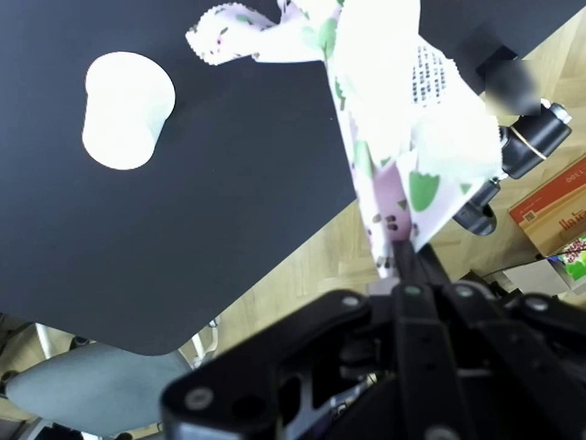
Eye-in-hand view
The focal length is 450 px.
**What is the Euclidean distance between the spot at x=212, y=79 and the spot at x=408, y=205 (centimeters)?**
41.7 centimeters

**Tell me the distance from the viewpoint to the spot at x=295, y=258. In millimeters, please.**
1797 millimeters

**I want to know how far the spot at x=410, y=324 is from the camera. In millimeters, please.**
102 millimeters

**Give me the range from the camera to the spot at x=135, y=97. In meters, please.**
0.459 meters

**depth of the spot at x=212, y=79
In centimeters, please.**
52.1 centimeters

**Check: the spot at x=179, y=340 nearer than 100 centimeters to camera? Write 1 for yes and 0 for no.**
1

